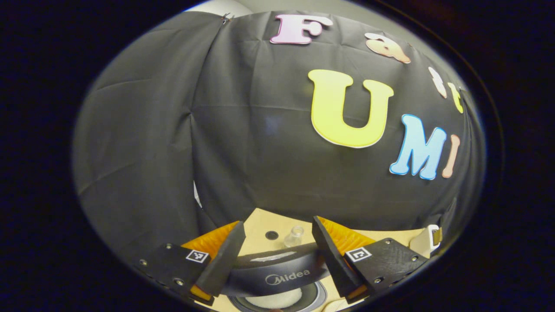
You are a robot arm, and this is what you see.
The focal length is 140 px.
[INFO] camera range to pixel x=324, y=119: 19.6 inches
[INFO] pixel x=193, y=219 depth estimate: 25.4 inches
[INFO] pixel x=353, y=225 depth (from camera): 23.8 inches
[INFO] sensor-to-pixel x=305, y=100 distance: 19.6 inches
